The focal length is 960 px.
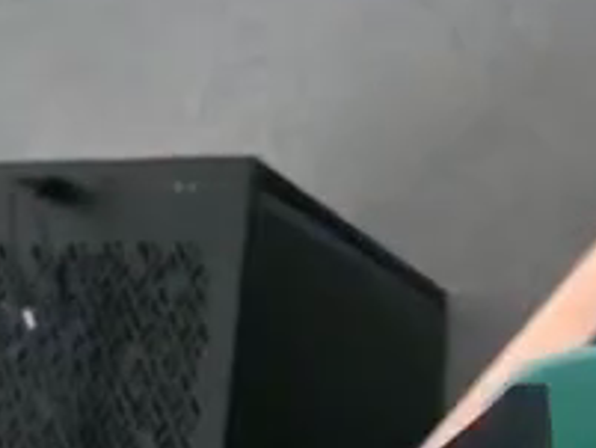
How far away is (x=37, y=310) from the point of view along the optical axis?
31.24 inches

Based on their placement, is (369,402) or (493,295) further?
(493,295)

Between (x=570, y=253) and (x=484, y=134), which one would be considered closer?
(x=570, y=253)

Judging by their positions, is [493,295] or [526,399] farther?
[493,295]

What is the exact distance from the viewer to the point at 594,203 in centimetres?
119.8

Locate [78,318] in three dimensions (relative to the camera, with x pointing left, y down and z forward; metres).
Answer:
(0.155, 0.071, 0.780)

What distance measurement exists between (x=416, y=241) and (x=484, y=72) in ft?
0.83

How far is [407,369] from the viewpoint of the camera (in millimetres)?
1042

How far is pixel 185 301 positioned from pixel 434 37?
0.73 meters

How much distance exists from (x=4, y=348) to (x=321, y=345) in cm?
23.9

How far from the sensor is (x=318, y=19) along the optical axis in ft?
4.72

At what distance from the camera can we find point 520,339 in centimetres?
36.6

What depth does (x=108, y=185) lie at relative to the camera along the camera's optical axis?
803mm

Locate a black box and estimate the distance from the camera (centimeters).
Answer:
[170,402], 73.4 centimeters

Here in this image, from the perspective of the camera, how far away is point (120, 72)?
155.3cm

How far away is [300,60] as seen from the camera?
4.699 feet

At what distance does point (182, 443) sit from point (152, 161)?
0.715 feet

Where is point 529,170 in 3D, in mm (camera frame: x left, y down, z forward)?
(-303, -72, 1246)
